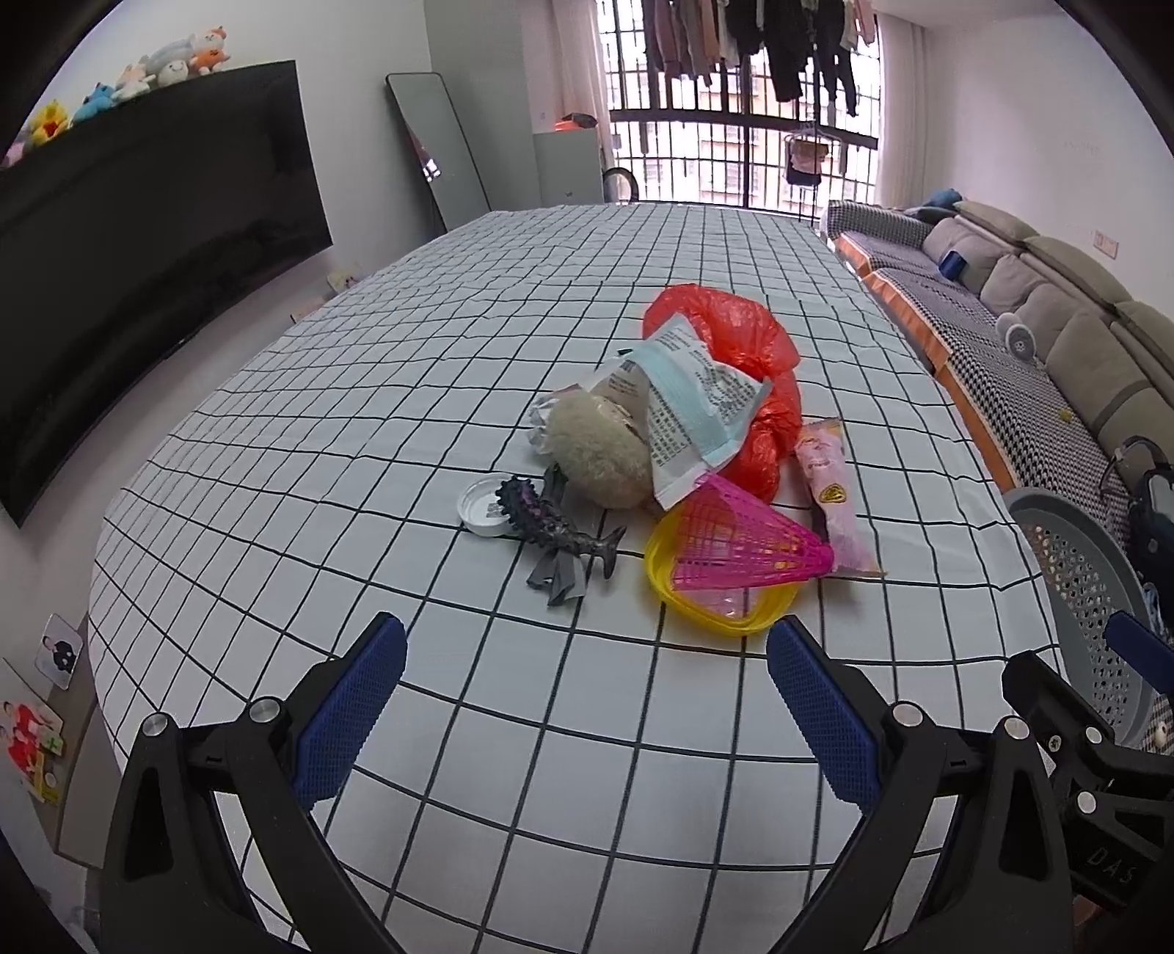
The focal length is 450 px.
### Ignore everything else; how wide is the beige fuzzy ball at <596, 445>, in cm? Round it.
4cm

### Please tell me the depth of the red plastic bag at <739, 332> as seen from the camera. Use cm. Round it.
24cm

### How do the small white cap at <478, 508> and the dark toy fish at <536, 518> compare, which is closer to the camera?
The dark toy fish

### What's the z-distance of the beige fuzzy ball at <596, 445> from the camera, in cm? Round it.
20cm

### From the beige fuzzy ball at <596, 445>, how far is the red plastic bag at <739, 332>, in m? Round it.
0.12m

